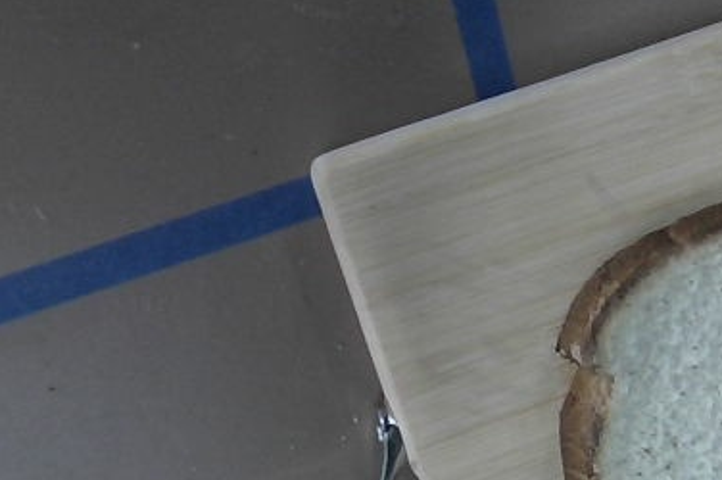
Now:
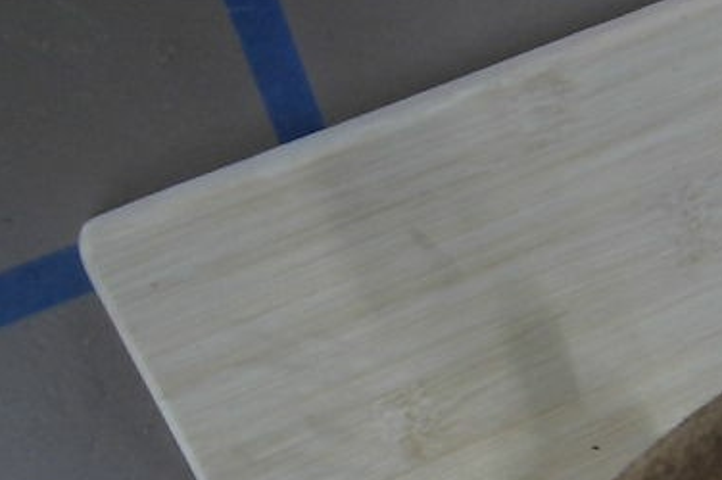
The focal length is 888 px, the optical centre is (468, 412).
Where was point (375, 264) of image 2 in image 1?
[554, 203]
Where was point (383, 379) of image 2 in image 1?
[551, 308]
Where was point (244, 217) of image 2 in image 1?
[450, 155]
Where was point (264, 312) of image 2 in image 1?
[458, 239]
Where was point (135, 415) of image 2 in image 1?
[334, 332]
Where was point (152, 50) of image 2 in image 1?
[384, 14]
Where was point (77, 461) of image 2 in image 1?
[282, 370]
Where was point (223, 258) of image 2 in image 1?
[430, 189]
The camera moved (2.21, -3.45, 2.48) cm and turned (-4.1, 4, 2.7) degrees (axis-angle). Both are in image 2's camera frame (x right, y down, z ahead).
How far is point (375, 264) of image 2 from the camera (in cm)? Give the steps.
In image 1: (554, 203)
Lens distortion: small
With the camera's turn undone = (554, 203) rotated by (4.1, -4, -2.7) degrees = (481, 133)
Shift in y = 133 - 264 = -131 px
Pixels from centre = 133 - 412 = -279 px
Depth = (focal length × move down - pixels from centre × move ahead) / shift = (888 × (-3.45) - (-279) × 2.48) / (-131) = (-3063.6 - (-691.92)) / (-131) = -2371.68 / (-131) = 18.1 cm
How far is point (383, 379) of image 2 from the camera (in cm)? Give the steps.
In image 1: (551, 308)
Lens distortion: small
With the camera's turn undone = (551, 308) rotated by (4.1, -4, -2.7) degrees = (483, 241)
Shift in y = 241 - 379 = -138 px
Pixels from centre = 241 - 412 = -171 px
Depth = (focal length × move down - pixels from centre × move ahead) / shift = (888 × (-3.45) - (-171) × 2.48) / (-138) = (-3063.6 - (-424.08)) / (-138) = -2639.52 / (-138) = 19.1 cm
